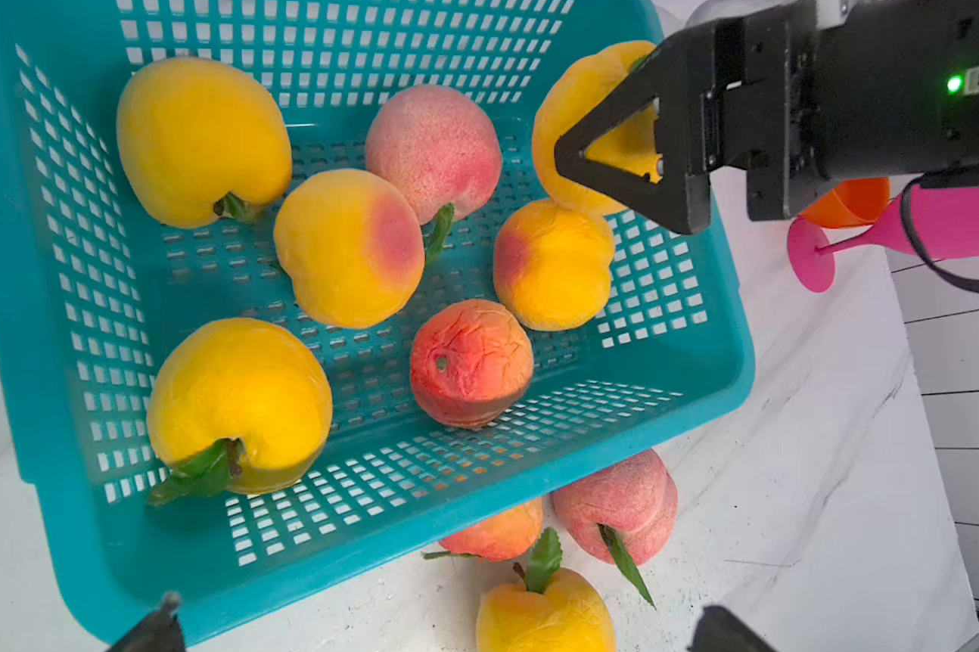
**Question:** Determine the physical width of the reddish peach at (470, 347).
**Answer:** About 2.7 inches.

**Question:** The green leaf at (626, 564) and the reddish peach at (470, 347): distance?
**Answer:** Best guess: 6.0 inches.

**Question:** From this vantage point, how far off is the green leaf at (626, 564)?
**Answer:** I'd say 11.6 inches.

